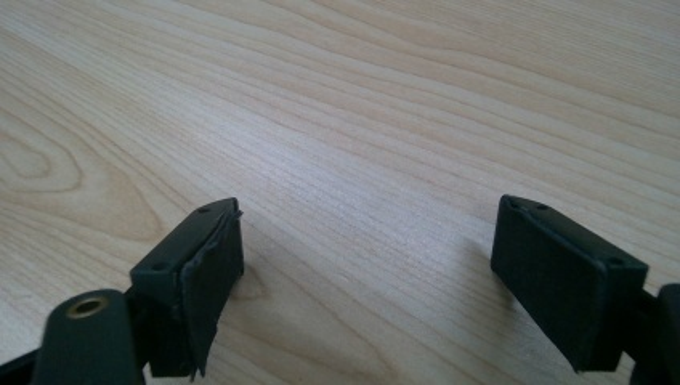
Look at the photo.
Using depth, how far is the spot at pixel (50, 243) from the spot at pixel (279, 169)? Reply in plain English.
Around 7.7 centimeters.
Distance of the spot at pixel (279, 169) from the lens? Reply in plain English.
Looks like 12.4 centimeters.
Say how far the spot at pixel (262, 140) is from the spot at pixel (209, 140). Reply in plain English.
It's about 2.0 centimeters.
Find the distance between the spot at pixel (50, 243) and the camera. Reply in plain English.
I'd say 11.1 centimeters.
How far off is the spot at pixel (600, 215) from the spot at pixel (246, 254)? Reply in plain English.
Straight line: 11.7 centimeters.
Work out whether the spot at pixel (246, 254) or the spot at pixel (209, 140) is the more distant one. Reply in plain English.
The spot at pixel (209, 140).
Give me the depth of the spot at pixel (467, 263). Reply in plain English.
10.8 centimeters or so.
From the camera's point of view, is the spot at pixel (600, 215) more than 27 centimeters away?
no
